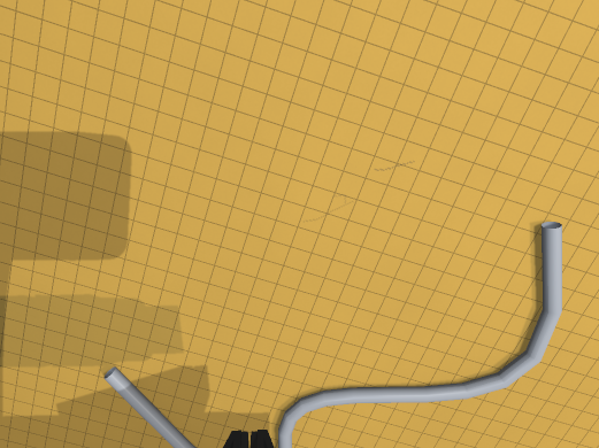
The photo places the point at (465, 261) at a depth of 17.1 centimetres.
In the comparison between the point at (559, 98) and the point at (85, 427), the closer to the camera is the point at (559, 98).
In this image, the depth of the point at (15, 43) is roughly 13.6 centimetres.
Between the point at (85, 427) and the point at (559, 98), the distance is 23.7 centimetres.
Relative to the camera, the point at (432, 367) sits at a depth of 18.9 centimetres.
The distance from the camera to the point at (336, 234) comes out to 16.5 centimetres.
